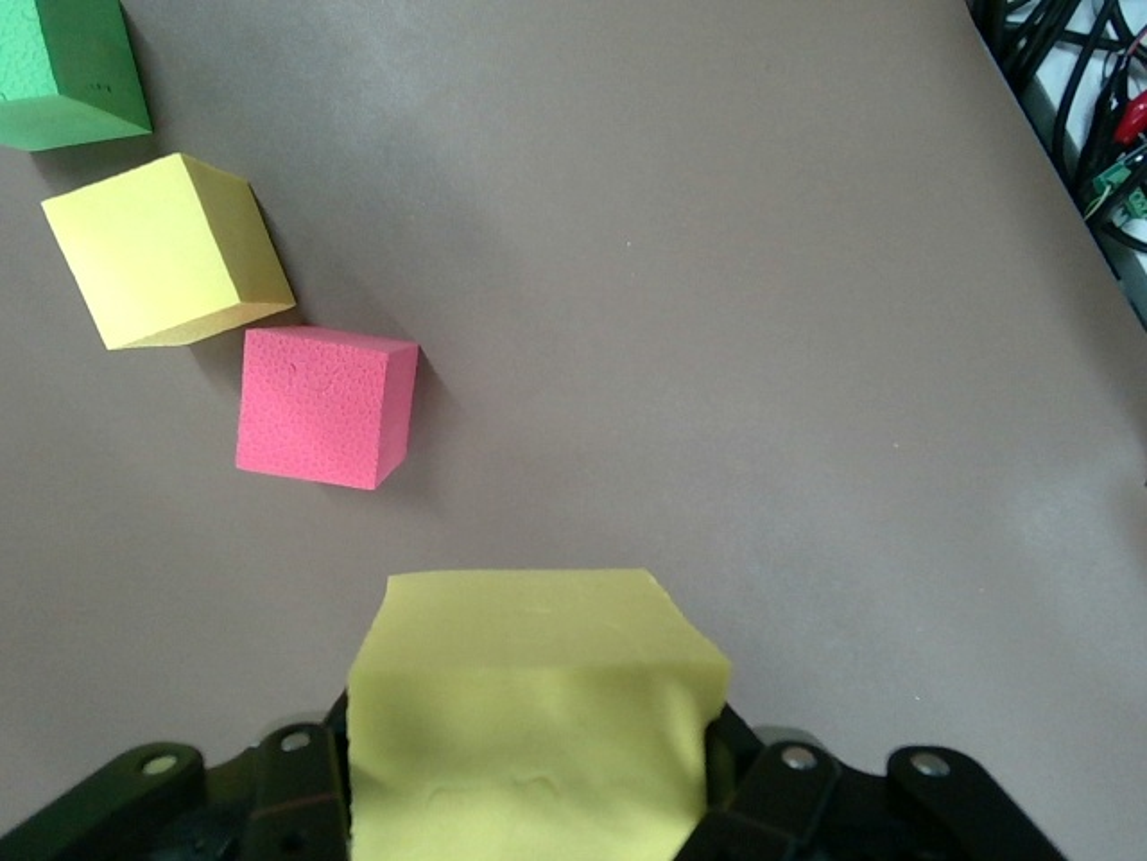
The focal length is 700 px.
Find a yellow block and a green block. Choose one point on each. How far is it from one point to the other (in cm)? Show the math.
Yellow block: pixel (165, 243), depth ~ 27.7 cm
Green block: pixel (68, 81), depth ~ 27.3 cm
Gap across the image ~ 7.2 cm
Depth gap = 27.7 - 27.3 = 0.4 cm
Straight-line distance = sqrt(gap across the image**2 + depth gap**2) = sqrt(7.2**2 + 0.4**2) = 7.2 cm
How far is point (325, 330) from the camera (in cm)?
33.3
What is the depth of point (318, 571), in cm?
36.8
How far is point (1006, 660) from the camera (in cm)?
39.2
